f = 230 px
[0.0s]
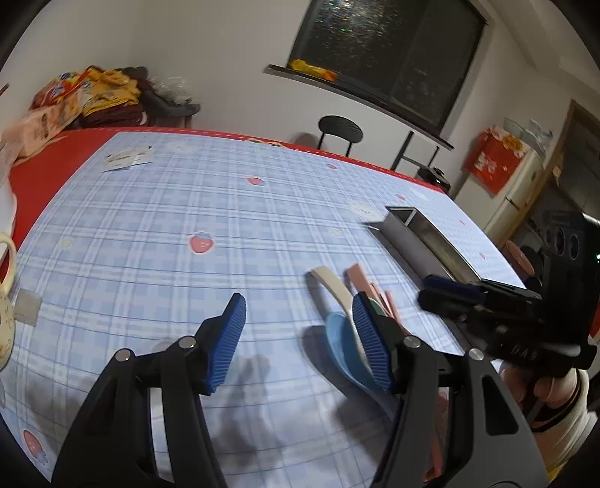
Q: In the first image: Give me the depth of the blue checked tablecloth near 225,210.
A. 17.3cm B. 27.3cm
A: B. 27.3cm
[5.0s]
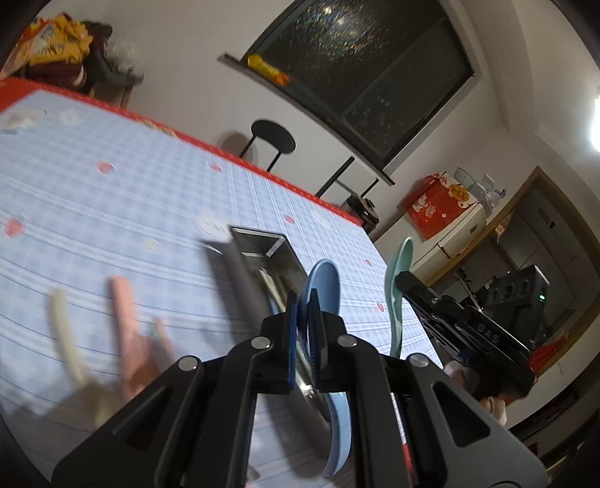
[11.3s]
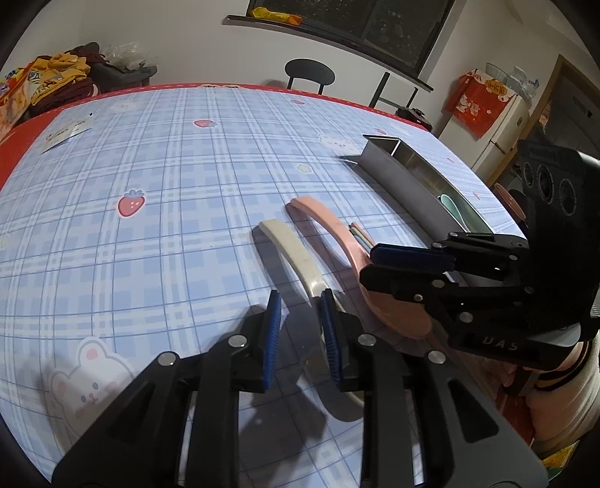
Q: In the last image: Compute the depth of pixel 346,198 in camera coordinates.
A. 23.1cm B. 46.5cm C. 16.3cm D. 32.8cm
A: A. 23.1cm
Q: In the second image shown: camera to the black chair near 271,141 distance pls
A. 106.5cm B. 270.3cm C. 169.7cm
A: A. 106.5cm
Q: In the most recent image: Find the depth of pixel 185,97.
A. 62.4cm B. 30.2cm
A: B. 30.2cm
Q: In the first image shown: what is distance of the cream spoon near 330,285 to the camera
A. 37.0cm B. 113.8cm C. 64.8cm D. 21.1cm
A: D. 21.1cm
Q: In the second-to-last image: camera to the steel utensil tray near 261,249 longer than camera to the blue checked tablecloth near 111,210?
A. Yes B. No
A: A. Yes
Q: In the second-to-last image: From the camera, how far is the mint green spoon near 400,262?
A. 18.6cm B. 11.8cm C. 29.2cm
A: A. 18.6cm
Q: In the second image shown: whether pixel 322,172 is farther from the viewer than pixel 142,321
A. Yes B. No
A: A. Yes
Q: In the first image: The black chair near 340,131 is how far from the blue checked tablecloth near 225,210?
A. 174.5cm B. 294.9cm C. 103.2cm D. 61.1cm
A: C. 103.2cm
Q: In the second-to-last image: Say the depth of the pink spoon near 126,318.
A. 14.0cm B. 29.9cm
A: A. 14.0cm
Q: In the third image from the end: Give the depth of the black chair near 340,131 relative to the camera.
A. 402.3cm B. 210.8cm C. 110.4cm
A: C. 110.4cm
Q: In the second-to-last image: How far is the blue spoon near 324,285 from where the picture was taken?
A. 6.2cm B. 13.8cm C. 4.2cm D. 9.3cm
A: B. 13.8cm
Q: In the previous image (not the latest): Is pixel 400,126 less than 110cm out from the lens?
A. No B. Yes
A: A. No
